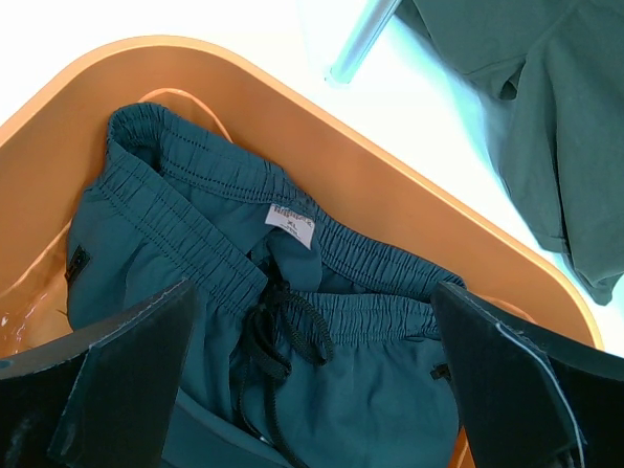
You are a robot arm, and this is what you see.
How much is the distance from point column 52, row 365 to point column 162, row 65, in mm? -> 230mm.
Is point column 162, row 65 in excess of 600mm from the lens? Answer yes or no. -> No.
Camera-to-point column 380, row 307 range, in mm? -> 318mm.
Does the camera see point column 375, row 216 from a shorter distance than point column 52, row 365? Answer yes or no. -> No.
